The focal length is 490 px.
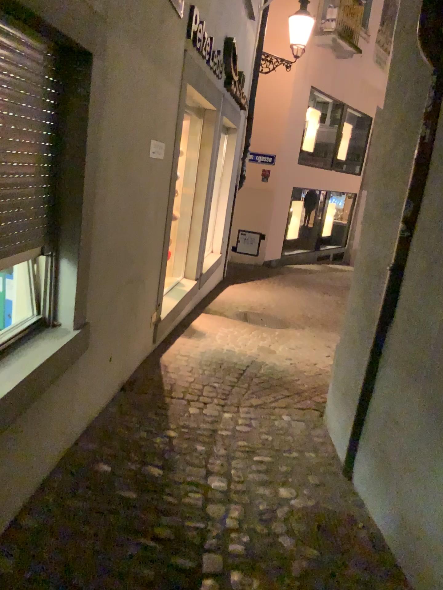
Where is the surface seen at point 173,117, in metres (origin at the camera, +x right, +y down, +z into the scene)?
(-0.33, -1.19, 3.41)

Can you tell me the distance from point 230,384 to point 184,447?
3.49ft

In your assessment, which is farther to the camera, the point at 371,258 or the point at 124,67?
the point at 371,258

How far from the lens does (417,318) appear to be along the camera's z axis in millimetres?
2062

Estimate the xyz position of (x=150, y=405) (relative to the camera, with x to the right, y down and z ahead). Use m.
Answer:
(-0.45, 0.75, 3.12)

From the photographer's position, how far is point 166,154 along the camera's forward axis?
11.2 ft

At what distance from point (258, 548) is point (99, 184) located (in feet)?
5.62

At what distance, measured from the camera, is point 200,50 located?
404 cm

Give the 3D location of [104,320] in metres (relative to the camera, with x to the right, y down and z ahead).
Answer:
(-0.62, 0.17, 2.61)

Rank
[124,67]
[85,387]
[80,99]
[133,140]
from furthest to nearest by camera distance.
[133,140] > [85,387] > [124,67] > [80,99]

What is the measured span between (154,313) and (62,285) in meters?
1.72

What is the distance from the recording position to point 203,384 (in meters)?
3.62

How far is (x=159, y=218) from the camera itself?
3518 mm

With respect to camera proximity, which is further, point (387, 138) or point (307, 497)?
point (387, 138)

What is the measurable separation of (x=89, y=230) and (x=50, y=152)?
0.40m

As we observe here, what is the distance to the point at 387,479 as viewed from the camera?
2111mm

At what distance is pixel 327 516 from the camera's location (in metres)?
2.20

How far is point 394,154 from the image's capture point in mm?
2475

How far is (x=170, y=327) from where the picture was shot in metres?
4.73

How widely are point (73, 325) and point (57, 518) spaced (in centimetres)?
79

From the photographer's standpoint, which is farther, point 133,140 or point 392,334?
point 133,140

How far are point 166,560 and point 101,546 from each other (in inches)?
9.7

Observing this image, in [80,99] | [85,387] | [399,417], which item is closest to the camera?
[80,99]
